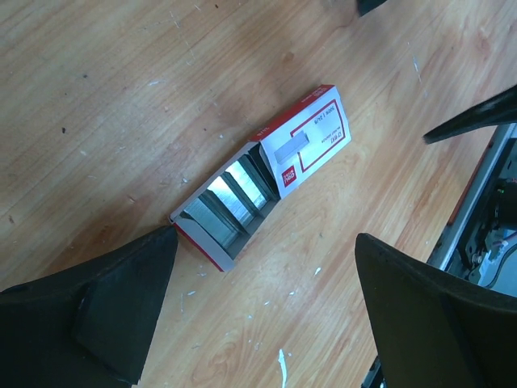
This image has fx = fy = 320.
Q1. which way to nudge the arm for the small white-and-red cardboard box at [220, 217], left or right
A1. left

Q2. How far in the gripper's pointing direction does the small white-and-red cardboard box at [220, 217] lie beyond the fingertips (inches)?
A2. 0.5

